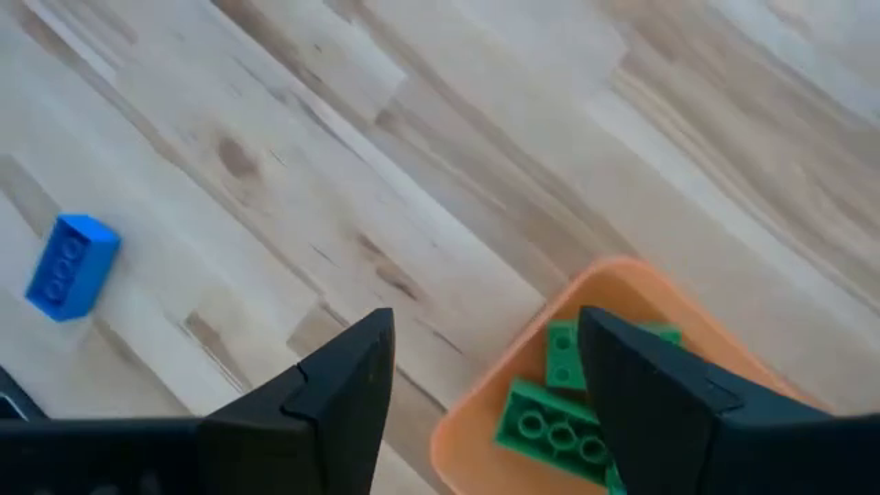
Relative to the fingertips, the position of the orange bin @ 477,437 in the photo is lower.
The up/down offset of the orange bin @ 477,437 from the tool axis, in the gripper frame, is 0.138 m down.
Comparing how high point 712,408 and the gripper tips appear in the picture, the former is lower.
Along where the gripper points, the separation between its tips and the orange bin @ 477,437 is 0.109 m.
